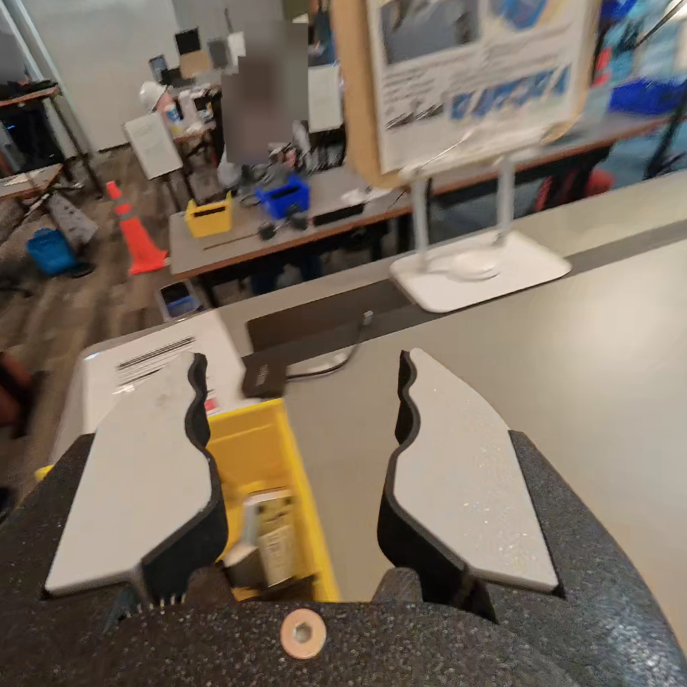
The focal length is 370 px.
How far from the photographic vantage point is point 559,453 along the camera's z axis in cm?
38.2

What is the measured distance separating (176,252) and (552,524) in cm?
200.8

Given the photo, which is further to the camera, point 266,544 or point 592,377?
point 592,377

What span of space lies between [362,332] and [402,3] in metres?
0.372

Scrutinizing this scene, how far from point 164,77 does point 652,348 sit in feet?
20.560

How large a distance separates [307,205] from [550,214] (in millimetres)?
1440

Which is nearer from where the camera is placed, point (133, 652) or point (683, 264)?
point (133, 652)

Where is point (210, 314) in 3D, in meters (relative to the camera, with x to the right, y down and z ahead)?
(-0.229, -0.044, 0.616)

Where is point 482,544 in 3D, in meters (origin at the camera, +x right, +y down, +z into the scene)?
(0.024, 0.035, 0.064)

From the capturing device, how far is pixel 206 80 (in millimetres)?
5019

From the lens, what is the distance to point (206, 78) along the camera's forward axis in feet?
16.531

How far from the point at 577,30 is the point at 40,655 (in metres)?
0.735

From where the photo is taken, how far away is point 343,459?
15.35 inches

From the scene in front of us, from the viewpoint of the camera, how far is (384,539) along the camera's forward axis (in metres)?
0.074

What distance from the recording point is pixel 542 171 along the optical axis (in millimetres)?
2101

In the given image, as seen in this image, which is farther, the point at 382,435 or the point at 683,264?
the point at 683,264

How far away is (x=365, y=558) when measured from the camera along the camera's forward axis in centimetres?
31.3

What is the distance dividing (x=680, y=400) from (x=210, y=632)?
1.707 ft

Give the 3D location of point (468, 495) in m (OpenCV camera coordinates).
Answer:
(0.024, 0.030, 0.074)

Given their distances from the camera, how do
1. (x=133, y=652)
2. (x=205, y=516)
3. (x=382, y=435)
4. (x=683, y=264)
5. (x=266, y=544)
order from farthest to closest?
(x=683, y=264) → (x=382, y=435) → (x=266, y=544) → (x=205, y=516) → (x=133, y=652)

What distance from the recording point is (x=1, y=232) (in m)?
4.533

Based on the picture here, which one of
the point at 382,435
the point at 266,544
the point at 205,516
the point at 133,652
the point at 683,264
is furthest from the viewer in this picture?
the point at 683,264

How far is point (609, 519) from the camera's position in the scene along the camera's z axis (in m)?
0.331
